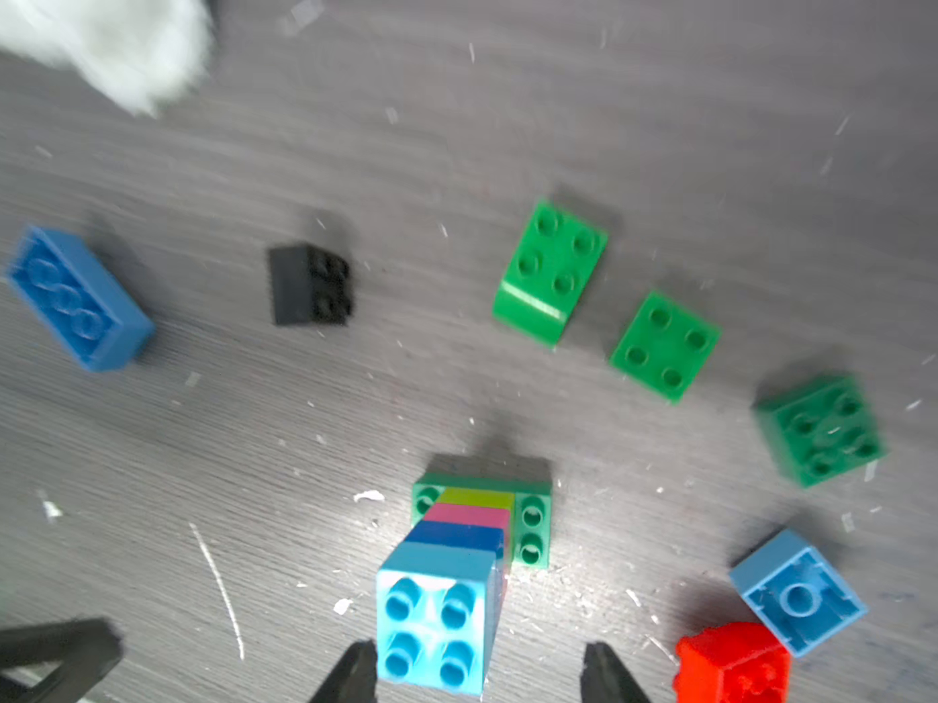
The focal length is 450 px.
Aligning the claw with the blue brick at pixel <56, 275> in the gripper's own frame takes 219mm to the left and 42mm up.
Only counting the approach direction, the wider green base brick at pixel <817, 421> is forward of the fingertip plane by 90mm.
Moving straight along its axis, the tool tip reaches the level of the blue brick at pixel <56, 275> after 166mm.
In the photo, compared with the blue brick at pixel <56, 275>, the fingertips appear lower.
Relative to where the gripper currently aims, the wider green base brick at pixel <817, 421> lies 125mm to the right and 6mm up.
